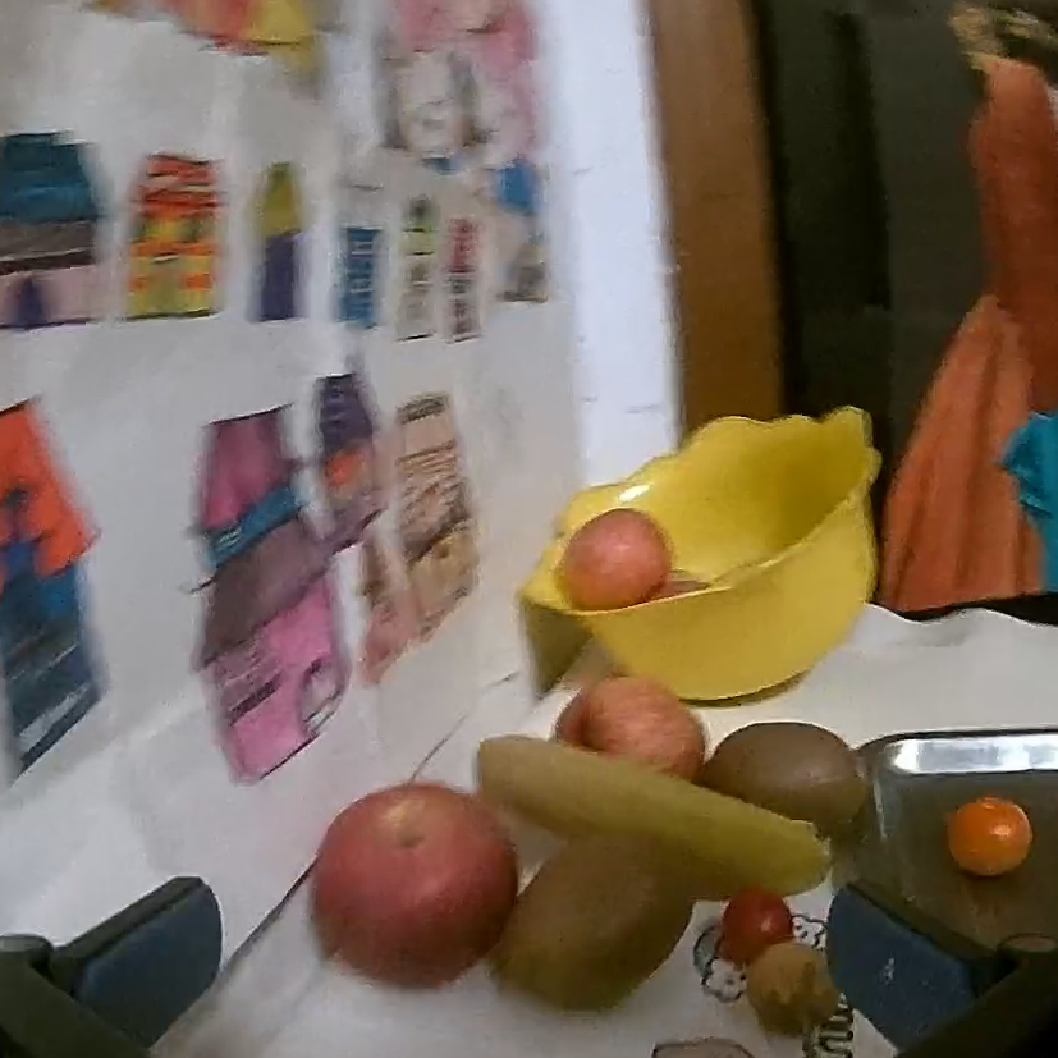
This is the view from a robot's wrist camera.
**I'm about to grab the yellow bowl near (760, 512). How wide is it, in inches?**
My estimate is 6.6 inches.

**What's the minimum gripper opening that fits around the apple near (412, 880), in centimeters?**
6.5 centimeters or so.

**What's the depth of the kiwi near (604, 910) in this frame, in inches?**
The camera is 11.0 inches from the kiwi near (604, 910).

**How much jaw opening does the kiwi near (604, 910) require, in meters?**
0.050 meters or so.

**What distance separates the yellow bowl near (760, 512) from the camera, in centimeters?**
About 60.2 centimeters.

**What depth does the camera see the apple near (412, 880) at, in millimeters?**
Roughly 283 millimeters.

